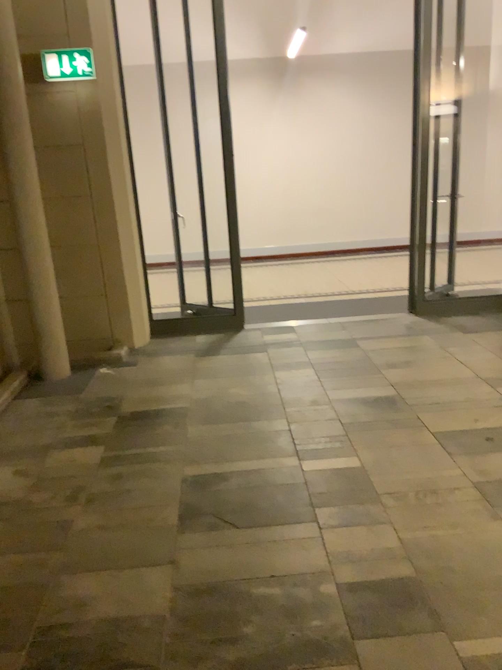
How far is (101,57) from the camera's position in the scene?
4.20 metres

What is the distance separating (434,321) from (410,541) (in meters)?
3.03

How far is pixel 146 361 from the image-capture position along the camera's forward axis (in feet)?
14.5

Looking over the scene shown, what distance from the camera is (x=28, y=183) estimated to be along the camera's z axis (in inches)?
154

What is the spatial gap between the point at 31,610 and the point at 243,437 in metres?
1.43

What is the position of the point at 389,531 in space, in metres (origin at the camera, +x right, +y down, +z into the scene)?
(0.57, 0.82, 2.25)

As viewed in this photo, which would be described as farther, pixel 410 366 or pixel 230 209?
pixel 230 209

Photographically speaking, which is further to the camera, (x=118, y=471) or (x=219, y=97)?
(x=219, y=97)

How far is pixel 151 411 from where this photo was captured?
3.52 m

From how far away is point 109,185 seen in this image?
4473mm

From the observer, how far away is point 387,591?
195cm

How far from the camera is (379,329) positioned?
4781 millimetres

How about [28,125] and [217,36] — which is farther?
[217,36]

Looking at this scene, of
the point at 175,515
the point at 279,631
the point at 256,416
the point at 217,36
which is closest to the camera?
the point at 279,631

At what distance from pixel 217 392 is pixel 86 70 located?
8.48 feet

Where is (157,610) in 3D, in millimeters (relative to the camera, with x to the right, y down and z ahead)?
(-323, 980, 1933)

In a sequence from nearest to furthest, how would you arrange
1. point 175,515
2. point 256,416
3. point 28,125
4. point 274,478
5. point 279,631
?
1. point 279,631
2. point 175,515
3. point 274,478
4. point 256,416
5. point 28,125

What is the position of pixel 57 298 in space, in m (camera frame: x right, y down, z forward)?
(-1.60, -0.24, 4.63)

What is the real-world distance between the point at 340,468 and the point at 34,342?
2952mm

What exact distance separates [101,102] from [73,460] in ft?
9.14

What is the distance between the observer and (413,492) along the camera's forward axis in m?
2.50

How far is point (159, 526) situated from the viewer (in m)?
2.38

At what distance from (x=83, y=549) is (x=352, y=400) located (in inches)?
73.1
